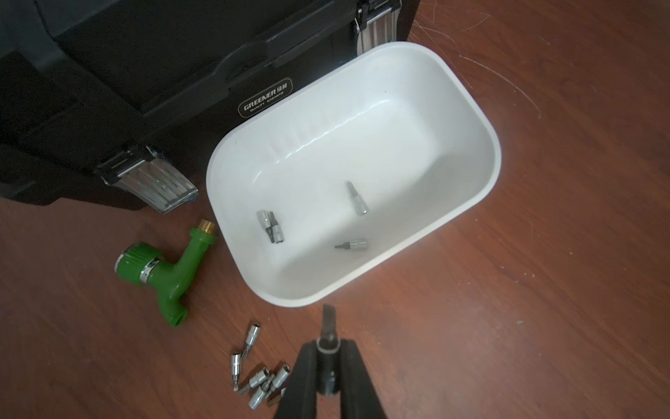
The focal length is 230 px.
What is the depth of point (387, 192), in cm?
26.5
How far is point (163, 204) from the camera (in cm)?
24.9
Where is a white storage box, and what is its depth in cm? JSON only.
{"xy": [387, 125], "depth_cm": 27.8}
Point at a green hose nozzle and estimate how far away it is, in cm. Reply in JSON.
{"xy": [140, 266], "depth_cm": 24.3}
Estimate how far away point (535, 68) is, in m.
0.28
